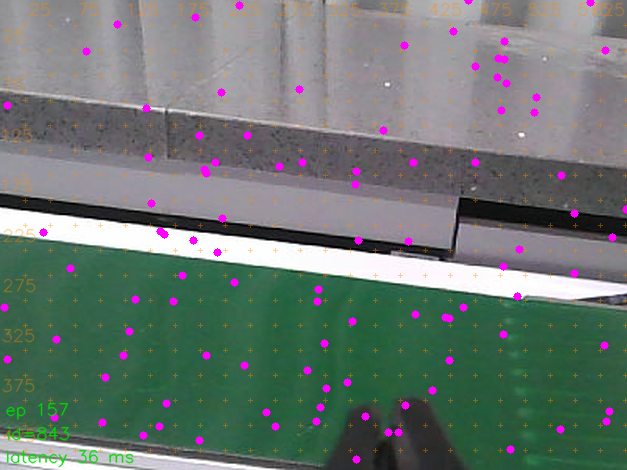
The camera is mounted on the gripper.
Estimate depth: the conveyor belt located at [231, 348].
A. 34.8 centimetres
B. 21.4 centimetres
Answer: A.
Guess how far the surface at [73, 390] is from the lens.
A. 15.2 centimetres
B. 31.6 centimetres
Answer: B.
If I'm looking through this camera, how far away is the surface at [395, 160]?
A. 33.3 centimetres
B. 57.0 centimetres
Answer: B.
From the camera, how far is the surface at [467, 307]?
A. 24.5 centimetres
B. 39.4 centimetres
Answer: B.
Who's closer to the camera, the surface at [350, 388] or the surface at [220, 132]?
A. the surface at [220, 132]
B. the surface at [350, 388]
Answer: B.
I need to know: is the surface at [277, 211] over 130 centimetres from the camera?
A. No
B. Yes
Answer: A.
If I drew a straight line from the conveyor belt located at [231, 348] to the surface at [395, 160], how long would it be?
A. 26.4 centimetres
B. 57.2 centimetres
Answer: A.
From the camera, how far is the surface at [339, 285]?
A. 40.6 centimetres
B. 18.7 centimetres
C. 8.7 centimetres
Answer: A.
